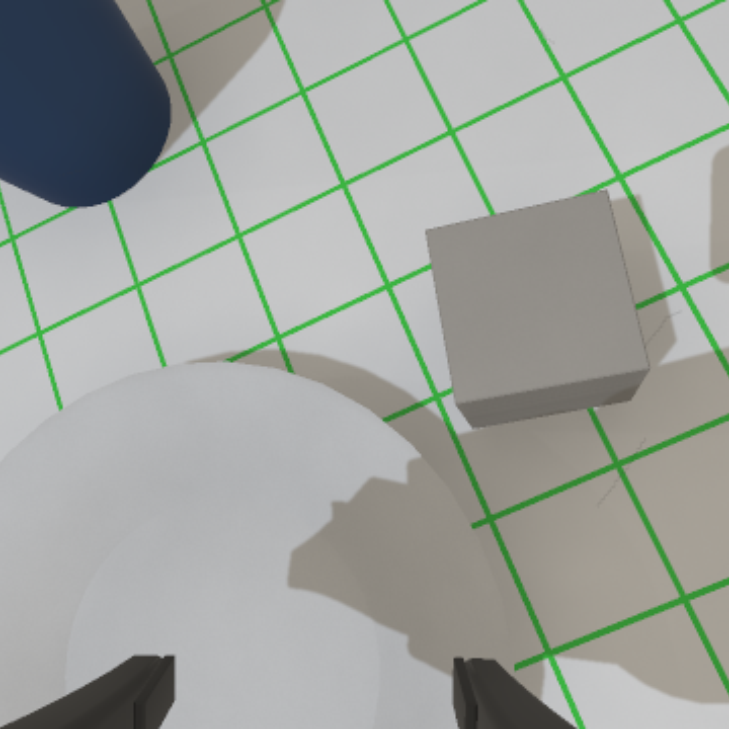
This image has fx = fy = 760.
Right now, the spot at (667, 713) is 0.09 metres from the gripper tips.
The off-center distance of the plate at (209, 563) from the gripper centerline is 0.03 metres left.
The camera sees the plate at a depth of 0.20 metres.
